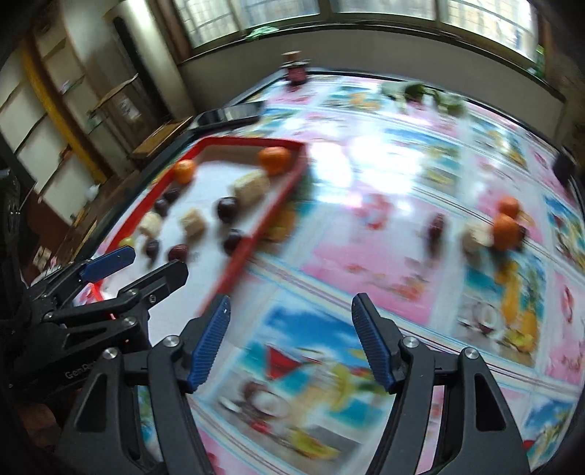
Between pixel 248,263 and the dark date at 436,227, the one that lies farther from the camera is pixel 248,263.
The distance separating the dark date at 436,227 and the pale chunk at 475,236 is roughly 41 millimetres.
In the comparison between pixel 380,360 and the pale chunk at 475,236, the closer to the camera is pixel 380,360.
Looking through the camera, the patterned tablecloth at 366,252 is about 193 millimetres away.
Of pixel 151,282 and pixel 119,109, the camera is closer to pixel 151,282.
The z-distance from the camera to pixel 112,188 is 1386 millimetres.
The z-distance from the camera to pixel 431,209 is 200 millimetres.
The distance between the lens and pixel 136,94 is 1100 millimetres.
